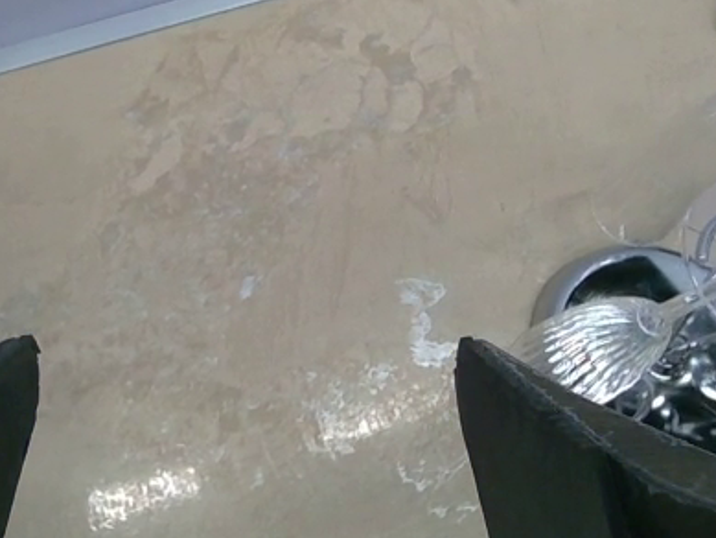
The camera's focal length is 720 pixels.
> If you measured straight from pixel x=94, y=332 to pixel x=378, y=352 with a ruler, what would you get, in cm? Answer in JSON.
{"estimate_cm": 17.9}
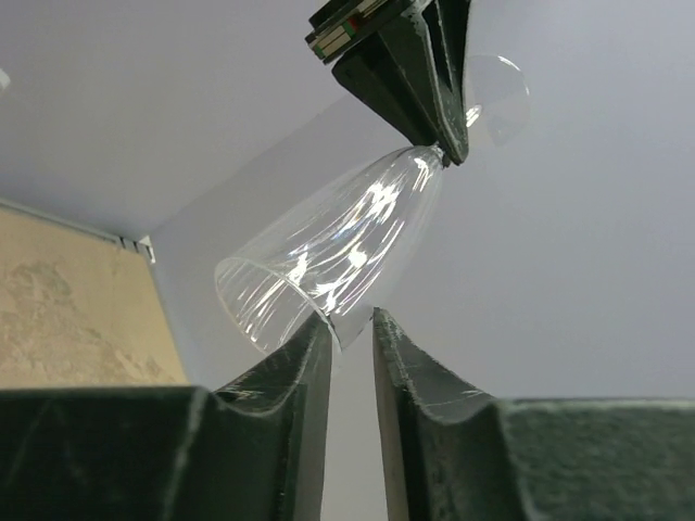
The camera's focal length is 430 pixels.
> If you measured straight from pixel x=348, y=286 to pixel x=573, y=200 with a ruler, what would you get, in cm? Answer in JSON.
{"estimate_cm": 51.4}
